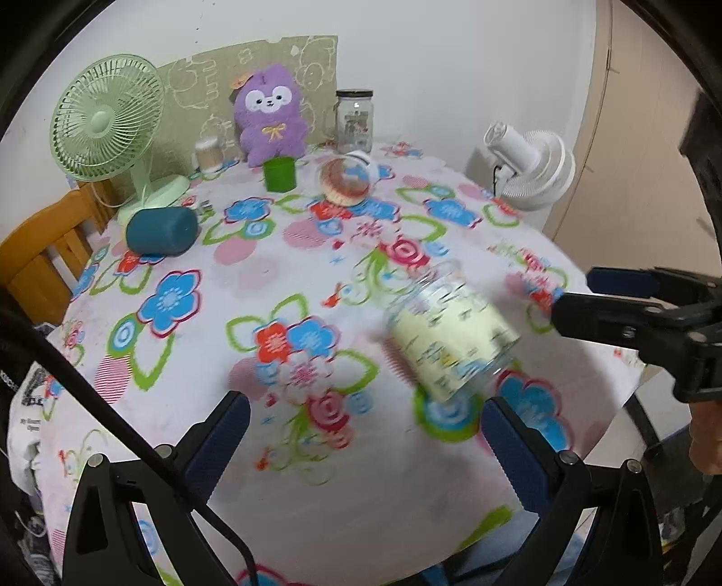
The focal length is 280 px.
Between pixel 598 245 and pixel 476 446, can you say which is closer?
pixel 476 446

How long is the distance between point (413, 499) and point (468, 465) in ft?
0.141

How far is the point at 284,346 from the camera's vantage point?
21.3 cm

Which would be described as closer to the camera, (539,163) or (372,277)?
(372,277)

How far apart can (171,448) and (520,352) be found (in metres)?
0.247

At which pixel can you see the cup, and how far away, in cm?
(451, 331), 15.2 cm

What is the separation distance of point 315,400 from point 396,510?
0.306ft

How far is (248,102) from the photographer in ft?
1.259

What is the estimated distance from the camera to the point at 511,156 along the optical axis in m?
0.600

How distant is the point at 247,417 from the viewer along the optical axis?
0.348 ft

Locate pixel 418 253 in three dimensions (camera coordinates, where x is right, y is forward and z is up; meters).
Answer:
(0.058, 0.291, 0.066)

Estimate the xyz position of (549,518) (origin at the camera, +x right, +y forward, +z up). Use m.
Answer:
(0.045, 0.042, -0.049)

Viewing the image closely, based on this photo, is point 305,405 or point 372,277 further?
point 372,277

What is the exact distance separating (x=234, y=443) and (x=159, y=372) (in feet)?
0.525

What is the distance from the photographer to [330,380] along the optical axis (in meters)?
0.196

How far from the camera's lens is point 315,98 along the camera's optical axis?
483 mm

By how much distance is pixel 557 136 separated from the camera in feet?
1.735

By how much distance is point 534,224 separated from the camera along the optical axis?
110.4cm
